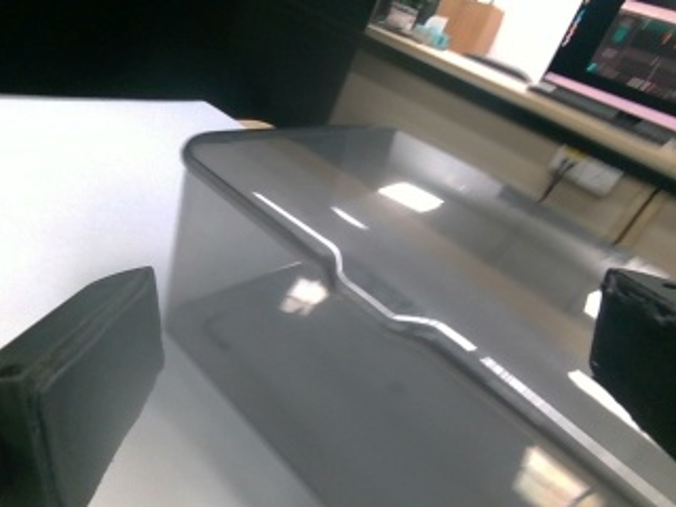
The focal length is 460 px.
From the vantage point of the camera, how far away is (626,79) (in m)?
1.459

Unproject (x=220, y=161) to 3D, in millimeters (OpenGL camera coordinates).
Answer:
(-49, 38, -192)

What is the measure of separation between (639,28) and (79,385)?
1797mm

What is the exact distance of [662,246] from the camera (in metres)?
1.230

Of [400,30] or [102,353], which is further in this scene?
[400,30]

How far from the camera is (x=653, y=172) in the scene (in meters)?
0.990

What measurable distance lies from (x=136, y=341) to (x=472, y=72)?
1378 millimetres

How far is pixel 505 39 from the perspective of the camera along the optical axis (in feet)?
11.754

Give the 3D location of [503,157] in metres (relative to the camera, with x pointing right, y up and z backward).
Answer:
(0.501, 0.290, -1.386)

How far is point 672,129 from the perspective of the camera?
1418mm

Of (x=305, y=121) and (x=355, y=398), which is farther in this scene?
(x=305, y=121)

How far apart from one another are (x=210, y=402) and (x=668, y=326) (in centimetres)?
18.6

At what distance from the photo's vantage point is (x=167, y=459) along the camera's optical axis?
7.15 inches

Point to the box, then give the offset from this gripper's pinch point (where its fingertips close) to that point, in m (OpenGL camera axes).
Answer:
(396, 349), offset (0.010, -0.024, -0.031)

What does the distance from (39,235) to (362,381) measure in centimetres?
22.0

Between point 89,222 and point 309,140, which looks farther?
point 89,222

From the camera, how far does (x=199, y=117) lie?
0.508 meters

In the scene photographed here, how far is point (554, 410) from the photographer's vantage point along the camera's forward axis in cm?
12.2
